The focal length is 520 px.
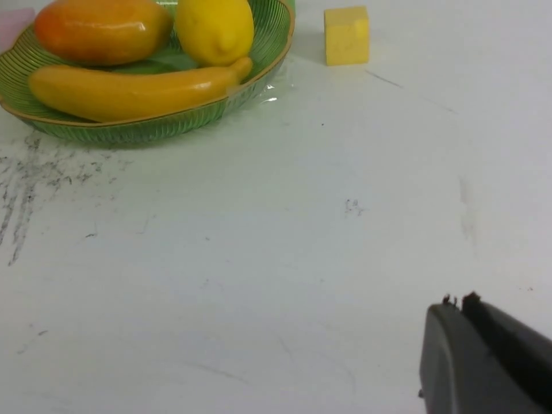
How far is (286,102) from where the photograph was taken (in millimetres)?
411

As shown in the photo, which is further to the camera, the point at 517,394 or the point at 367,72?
the point at 367,72

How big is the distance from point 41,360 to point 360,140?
241 mm

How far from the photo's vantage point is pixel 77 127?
1.158 feet

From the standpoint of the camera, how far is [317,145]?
1.200ft

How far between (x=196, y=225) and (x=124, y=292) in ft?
0.20

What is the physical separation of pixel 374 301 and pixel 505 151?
0.15 meters

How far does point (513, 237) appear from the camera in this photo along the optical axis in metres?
0.29

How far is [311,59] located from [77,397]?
1.092 feet

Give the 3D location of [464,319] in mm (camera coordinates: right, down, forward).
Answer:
(33, 20, 94)

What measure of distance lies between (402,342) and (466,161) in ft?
0.47

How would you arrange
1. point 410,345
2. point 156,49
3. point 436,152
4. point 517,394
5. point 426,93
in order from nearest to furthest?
point 517,394 → point 410,345 → point 436,152 → point 426,93 → point 156,49

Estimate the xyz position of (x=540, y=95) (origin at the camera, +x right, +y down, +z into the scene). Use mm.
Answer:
(188, -79, 384)

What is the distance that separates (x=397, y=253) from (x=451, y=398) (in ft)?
0.69

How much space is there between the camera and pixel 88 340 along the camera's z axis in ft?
0.85

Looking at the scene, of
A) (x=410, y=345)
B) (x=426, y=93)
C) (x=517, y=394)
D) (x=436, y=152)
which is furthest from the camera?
(x=426, y=93)

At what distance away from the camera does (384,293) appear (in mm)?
267

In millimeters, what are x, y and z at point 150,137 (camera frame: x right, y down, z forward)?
(-90, -50, 372)

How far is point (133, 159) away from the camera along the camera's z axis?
0.37 meters

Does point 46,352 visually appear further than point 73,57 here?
No

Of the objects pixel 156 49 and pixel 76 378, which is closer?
pixel 76 378

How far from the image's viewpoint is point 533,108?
374 millimetres

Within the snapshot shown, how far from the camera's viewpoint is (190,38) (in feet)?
1.35
